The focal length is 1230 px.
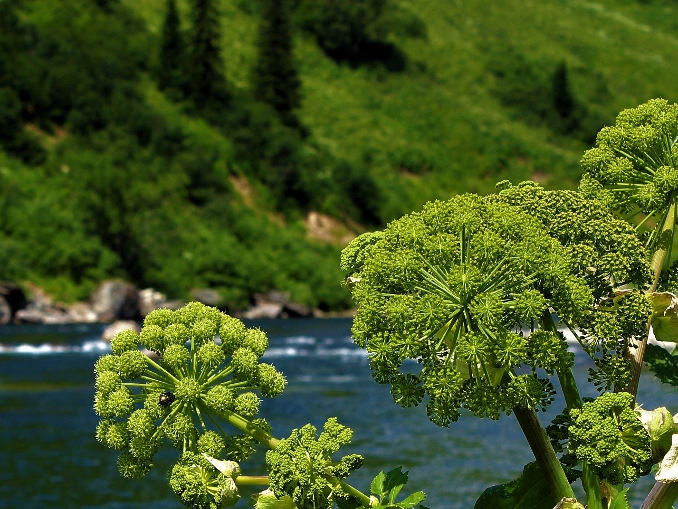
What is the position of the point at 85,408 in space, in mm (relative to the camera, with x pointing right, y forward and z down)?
(-6367, 30405, 3864)

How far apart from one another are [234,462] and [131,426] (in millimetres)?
189

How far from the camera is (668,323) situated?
2.24 m

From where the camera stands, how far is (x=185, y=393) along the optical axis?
2121 mm

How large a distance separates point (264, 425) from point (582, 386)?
1885 centimetres

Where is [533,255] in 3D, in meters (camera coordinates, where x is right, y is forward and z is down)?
(0.31, 1.99, 0.00)

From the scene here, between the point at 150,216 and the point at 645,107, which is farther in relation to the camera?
the point at 150,216

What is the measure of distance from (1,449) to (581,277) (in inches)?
932

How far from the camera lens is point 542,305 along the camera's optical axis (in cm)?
196

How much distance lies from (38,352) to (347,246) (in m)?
43.6

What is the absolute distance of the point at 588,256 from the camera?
210cm

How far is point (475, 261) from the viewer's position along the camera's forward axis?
200cm

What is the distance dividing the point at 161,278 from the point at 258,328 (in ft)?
241

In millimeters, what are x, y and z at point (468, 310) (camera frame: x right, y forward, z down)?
(205, 1968, 90)

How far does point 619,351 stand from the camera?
84.0 inches

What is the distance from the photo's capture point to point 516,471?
69.1 ft

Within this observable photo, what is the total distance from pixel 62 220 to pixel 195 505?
243 feet

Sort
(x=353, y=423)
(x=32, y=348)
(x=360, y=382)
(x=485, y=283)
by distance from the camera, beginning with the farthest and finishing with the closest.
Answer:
(x=32, y=348), (x=360, y=382), (x=353, y=423), (x=485, y=283)

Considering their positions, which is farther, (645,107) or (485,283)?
(645,107)

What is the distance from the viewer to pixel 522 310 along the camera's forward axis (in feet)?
6.37

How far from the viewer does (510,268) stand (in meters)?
1.99

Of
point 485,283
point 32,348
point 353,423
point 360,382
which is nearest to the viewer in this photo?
point 485,283

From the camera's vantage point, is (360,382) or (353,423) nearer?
(353,423)
